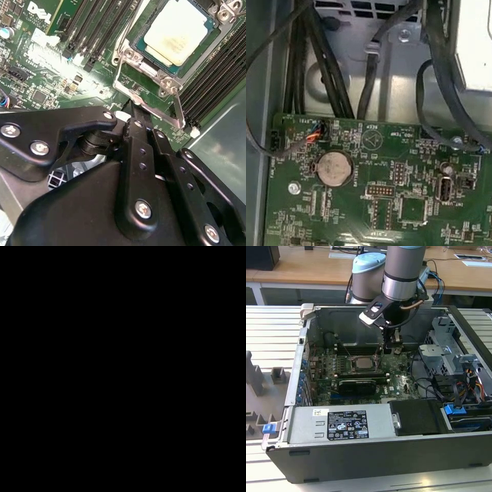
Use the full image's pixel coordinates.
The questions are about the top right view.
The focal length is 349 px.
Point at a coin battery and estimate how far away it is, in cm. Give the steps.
Position in the image: (335, 168)
Edge pixels: (323, 184), (344, 154)
Size in pixels = √((344 - 323)² + (184 - 154)²) = 37 px
Actual size ≈ 2.1 cm
Distance = focal length × actual size / size in pixels = 349 × 2.1 / 37 = 19.8 cm
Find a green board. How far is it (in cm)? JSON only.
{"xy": [415, 205], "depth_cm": 21.0}
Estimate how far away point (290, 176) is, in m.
0.21
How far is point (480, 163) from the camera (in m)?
0.21
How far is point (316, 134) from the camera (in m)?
0.19
